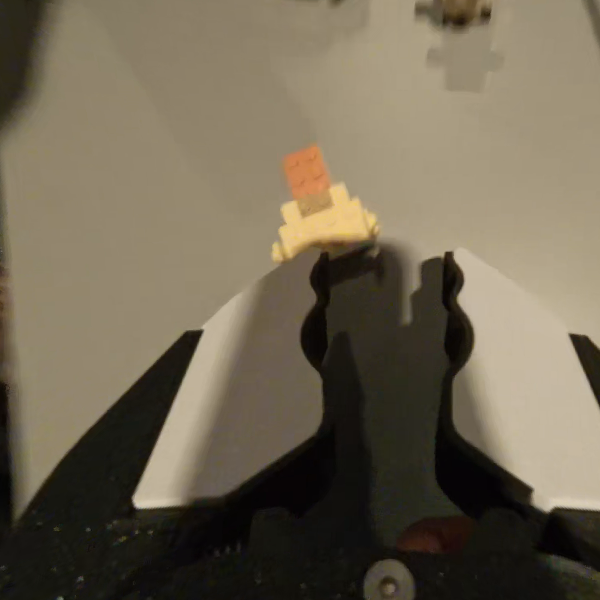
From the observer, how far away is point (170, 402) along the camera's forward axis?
8.3cm

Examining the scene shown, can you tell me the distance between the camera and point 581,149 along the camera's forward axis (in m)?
0.155

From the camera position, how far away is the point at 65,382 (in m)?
0.201

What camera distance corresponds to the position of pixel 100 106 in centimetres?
21.4

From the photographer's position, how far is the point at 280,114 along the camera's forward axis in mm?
191

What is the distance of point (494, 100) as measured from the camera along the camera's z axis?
16.6cm

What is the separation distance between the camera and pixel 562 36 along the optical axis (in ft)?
0.528

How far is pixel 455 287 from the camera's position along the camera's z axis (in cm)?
10.7
